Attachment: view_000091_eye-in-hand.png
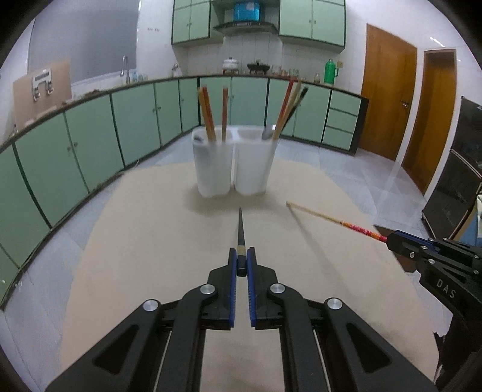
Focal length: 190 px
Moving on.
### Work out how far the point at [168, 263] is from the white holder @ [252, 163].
22 cm

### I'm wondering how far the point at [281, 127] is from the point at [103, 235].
37 cm

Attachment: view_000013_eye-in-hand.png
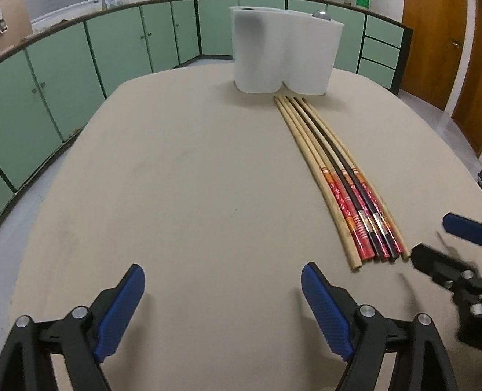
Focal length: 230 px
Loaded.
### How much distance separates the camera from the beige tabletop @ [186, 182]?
18 cm

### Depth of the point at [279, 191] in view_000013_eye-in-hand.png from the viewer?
17 cm

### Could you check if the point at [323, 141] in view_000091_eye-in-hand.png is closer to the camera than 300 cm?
Yes

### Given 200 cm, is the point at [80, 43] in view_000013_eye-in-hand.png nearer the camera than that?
Yes

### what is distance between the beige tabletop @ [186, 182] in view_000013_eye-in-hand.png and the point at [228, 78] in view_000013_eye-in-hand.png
24 cm

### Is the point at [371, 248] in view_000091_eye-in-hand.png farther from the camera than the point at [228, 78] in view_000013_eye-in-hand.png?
No

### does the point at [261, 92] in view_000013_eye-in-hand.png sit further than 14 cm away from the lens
Yes

